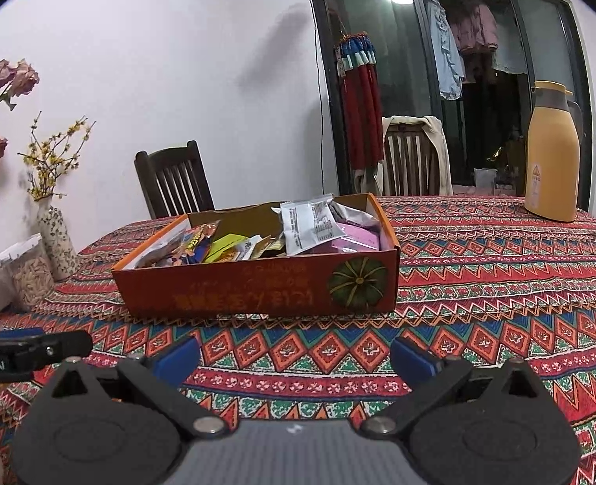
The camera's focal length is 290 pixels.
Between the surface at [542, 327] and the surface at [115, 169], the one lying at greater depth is the surface at [115, 169].
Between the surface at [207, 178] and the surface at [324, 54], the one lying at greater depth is the surface at [324, 54].
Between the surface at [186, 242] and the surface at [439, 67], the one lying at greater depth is the surface at [439, 67].
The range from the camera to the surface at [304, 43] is 168 cm.
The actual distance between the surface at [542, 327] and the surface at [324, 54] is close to 197 cm.
